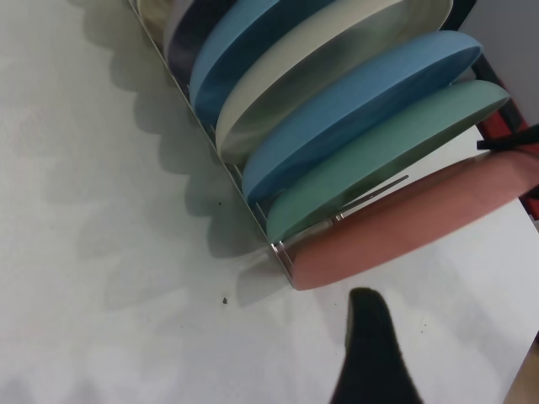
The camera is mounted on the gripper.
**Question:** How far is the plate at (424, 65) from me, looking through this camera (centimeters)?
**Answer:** 28.8

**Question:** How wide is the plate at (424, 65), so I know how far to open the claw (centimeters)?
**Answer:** 3.4

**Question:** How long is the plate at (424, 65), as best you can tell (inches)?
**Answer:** 6.5

